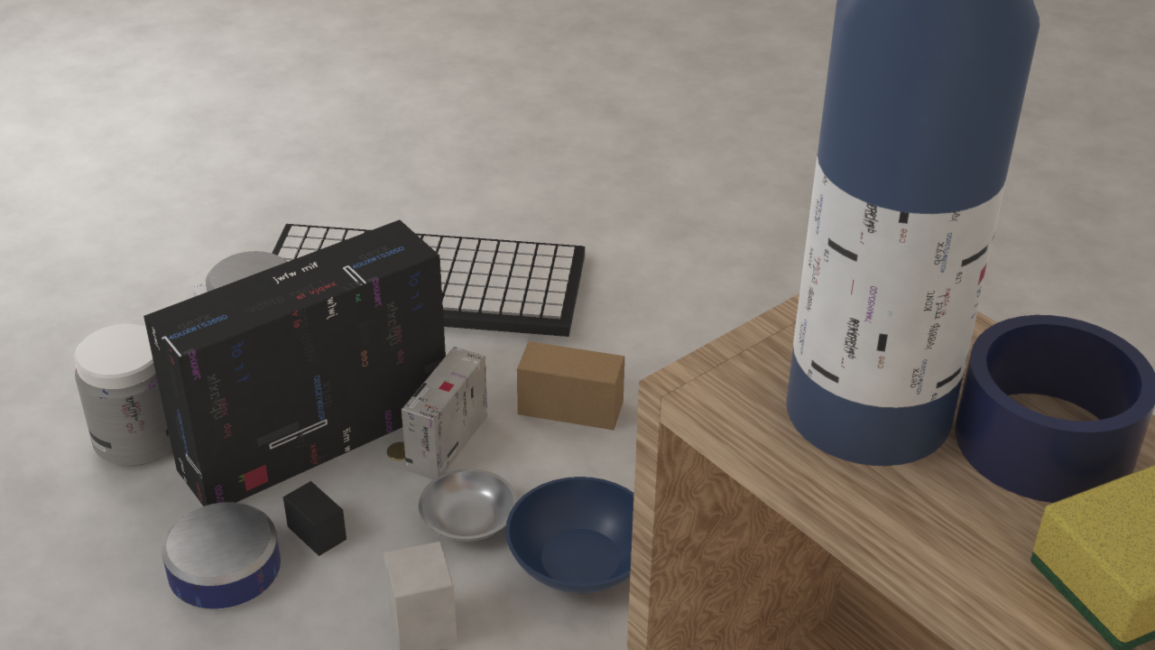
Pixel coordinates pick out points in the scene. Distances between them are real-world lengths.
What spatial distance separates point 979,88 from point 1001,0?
0.121ft

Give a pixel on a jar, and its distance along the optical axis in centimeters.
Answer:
(122, 395), 118.6 centimeters

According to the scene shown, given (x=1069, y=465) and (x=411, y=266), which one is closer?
(x=1069, y=465)

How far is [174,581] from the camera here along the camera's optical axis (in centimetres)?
110.9

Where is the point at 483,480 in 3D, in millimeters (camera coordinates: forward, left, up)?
(1209, 76, -126)

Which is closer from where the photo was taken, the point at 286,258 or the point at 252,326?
the point at 252,326

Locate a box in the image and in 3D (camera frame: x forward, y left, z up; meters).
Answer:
(297,361), at (1.166, 0.218, -0.028)

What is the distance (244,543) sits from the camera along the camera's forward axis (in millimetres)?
1123

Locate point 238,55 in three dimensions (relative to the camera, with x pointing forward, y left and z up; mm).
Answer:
(1797, 406, 323)

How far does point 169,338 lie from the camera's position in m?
1.11

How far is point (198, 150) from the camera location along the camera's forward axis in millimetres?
1627

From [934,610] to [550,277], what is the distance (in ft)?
2.54

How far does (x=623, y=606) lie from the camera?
112.4 cm

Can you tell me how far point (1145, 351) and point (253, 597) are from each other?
820 millimetres

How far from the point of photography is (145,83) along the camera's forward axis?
1742 millimetres

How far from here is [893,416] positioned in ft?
2.45

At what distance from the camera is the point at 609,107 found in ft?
5.60

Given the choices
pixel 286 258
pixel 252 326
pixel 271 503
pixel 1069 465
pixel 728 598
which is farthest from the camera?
pixel 286 258

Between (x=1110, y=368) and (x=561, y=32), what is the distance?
117.9 centimetres
